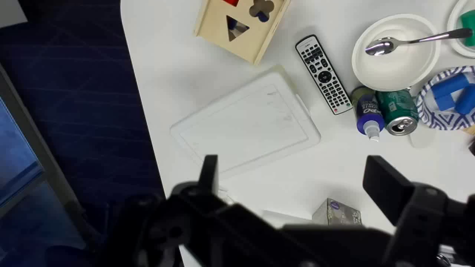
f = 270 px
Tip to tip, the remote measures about 20.1 cm.
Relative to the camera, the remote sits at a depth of 59.9 cm.
